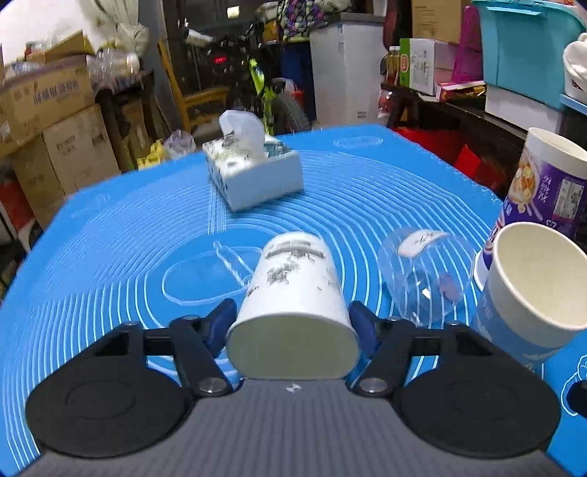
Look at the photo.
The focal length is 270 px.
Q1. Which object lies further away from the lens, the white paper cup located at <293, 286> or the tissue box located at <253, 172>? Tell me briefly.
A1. Probably the tissue box.

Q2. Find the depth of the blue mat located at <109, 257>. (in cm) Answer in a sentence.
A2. It's about 26.0 cm away.

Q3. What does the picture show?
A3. A black gripper faces a white paper cup lying on its side on a blue patterned tabletop, with other cups and a tissue box nearby and a cluttered room behind.

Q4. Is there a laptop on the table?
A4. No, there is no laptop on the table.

